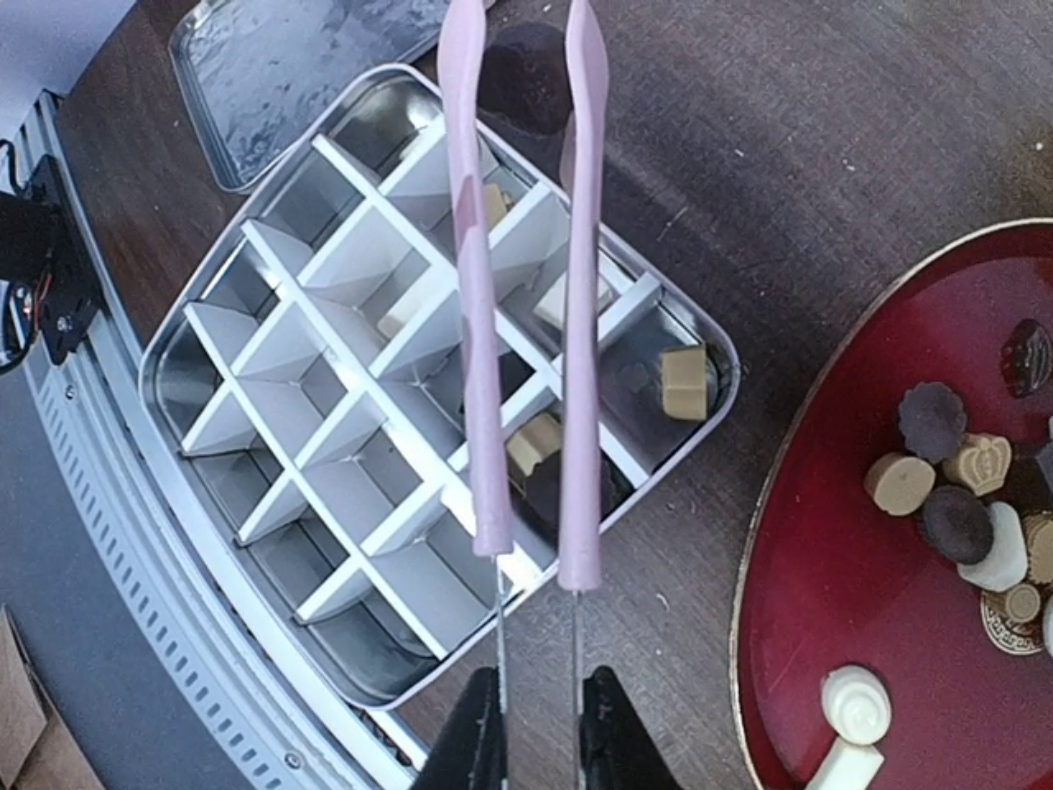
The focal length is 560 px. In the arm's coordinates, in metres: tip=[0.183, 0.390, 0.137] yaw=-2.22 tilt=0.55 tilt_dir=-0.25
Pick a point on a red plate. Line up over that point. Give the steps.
Red plate: at (843, 585)
Where the gripper would land: (616, 557)
Gap right in the picture ≈ 0.091 m
Gap up in the picture ≈ -0.014 m
Picture right, in the arm's axes = (cos(yaw), sin(yaw)) = (cos(-2.22), sin(-2.22)) = (-0.605, -0.797)
Picture up, in the arm's axes = (-sin(yaw), cos(yaw)) = (0.797, -0.605)
Move = gap right · picture right + gap up · picture up = 0.091 · (-0.605, -0.797) + (-0.014) · (0.797, -0.605) = (-0.066, -0.064) m
Goal = tip + move = (0.183, 0.390) + (-0.066, -0.064) = (0.117, 0.326) m
Length of the move = √((-0.066)² + (-0.064)²) = 0.092 m
Lined up before the move (within 0.02 m)? 0.092 ≥ 0.02, so no
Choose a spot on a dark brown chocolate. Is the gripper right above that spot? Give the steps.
Dark brown chocolate: at (930, 410)
Where the gripper would land: (616, 557)
Gap right in the picture ≈ 0.120 m
Gap up in the picture ≈ 0.052 m
Picture right, in the arm's axes = (cos(yaw), sin(yaw)) = (cos(-2.22), sin(-2.22)) = (-0.605, -0.797)
Picture up, in the arm's axes = (-sin(yaw), cos(yaw)) = (0.797, -0.605)
Move = gap right · picture right + gap up · picture up = 0.120 · (-0.605, -0.797) + 0.052 · (0.797, -0.605) = (-0.031, -0.127) m
Goal = tip + move = (0.183, 0.390) + (-0.031, -0.127) = (0.152, 0.263) m
Length of the move = √((-0.031)² + (-0.127)²) = 0.131 m
Lined up (within 0.02 m)? 0.131 ≥ 0.02, so no
